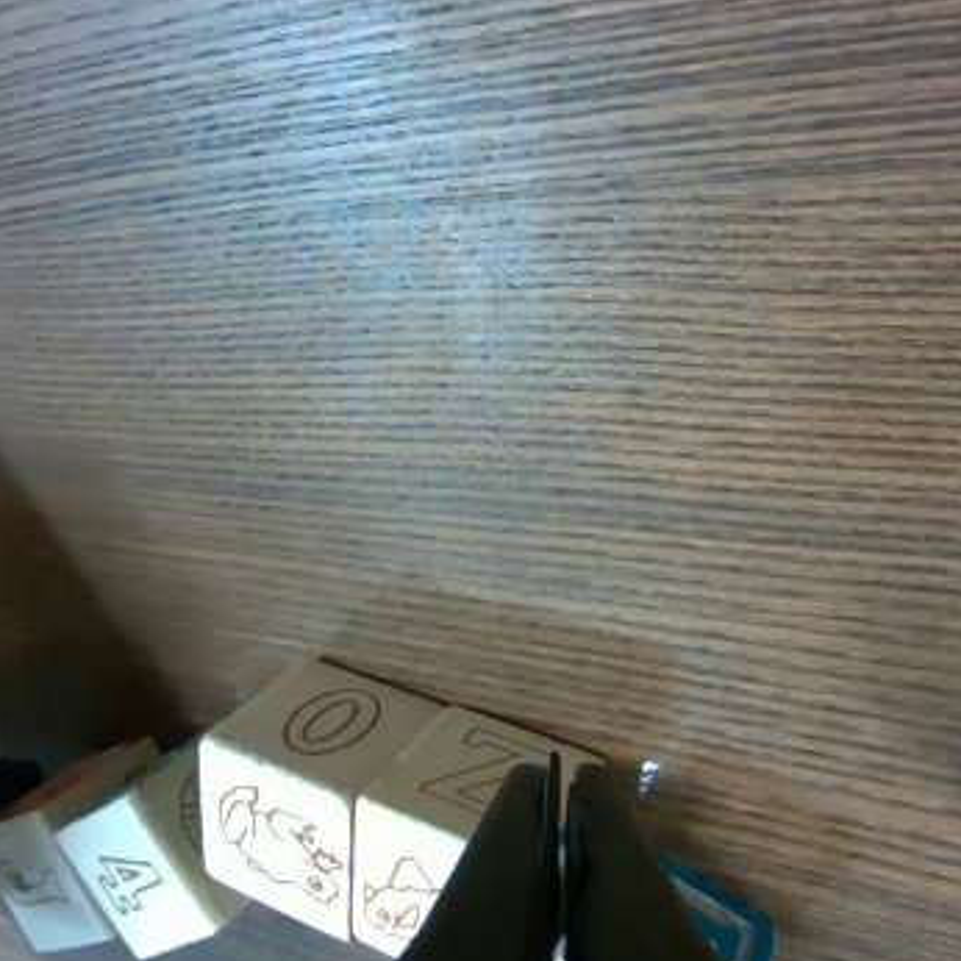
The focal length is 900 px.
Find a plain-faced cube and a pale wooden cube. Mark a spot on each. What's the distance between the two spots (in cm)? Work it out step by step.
Plain-faced cube: at (423, 801), depth ≈ 13.5 cm
Pale wooden cube: at (295, 754), depth ≈ 14.3 cm
Offset in the image plane ≈ 2.2 cm
Depth offset = 14.3 - 13.5 = 0.8 cm
Total distance = √(offset in the image plane² + depth offset²) = √(2.2² + 0.8²) = 2.3 cm
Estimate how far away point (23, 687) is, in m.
0.213
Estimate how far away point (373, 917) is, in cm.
13.9
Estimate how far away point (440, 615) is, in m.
0.157
